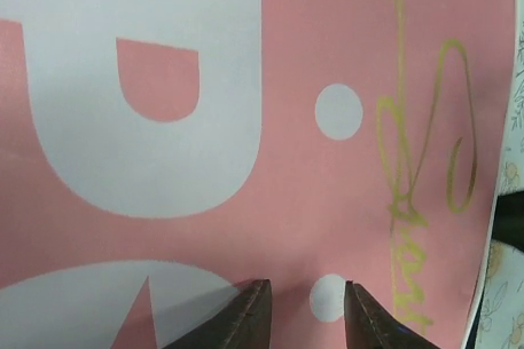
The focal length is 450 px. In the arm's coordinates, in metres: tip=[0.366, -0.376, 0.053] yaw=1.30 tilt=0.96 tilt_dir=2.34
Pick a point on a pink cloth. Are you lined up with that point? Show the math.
Pink cloth: at (297, 129)
Going straight down, the gripper lands at: (291, 285)
Gap right in the picture ~ 0.002 m
Gap up in the picture ~ 0.053 m
Picture right, in the arm's axes = (cos(yaw), sin(yaw)) = (cos(1.30), sin(1.30)) = (0.267, 0.964)
Picture up, in the arm's axes = (-sin(yaw), cos(yaw)) = (-0.964, 0.267)
Move = gap right * picture right + gap up * picture up = 0.002 * (0.267, 0.964) + 0.053 * (-0.964, 0.267) = (-0.051, 0.016) m
Target = tip + move = (0.366, -0.376) + (-0.051, 0.016) = (0.315, -0.360) m
Distance to move = sqrt((-0.051)**2 + 0.016**2) = 0.053 m
Lined up (within 0.02 m)? 0.053 >= 0.02, so no
